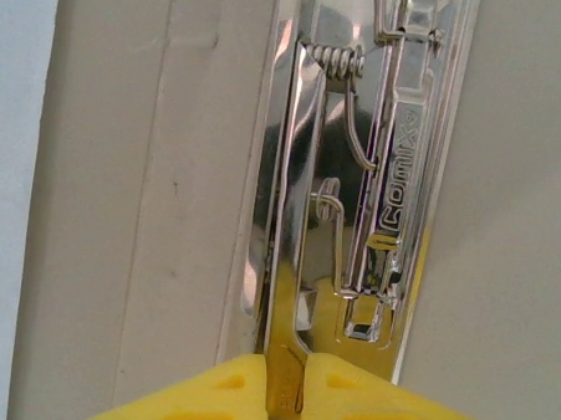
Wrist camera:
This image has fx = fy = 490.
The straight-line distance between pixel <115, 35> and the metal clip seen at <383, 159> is 2 inches.
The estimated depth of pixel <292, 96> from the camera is 4 inches.
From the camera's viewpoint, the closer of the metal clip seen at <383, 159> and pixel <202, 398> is pixel <202, 398>.
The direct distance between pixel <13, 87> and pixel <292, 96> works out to 2 inches.
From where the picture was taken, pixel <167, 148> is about 4 inches away.
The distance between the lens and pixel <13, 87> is 4 inches.
